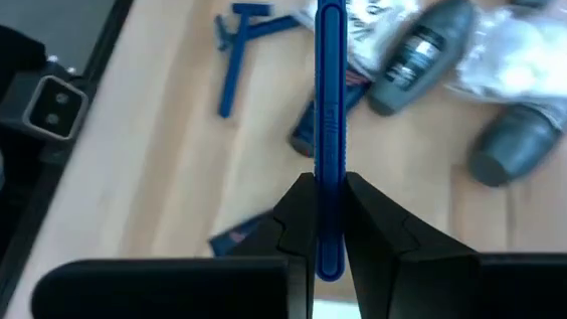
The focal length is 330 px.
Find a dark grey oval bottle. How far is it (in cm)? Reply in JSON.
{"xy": [418, 52], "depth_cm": 25.6}
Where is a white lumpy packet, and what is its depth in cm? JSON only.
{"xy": [527, 61], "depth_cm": 24.7}
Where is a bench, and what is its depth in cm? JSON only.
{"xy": [146, 159], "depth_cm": 27.6}
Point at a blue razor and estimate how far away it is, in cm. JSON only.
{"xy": [328, 108], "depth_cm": 9.9}
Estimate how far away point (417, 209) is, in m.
0.252
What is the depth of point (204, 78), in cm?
29.8
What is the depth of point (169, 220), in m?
0.259
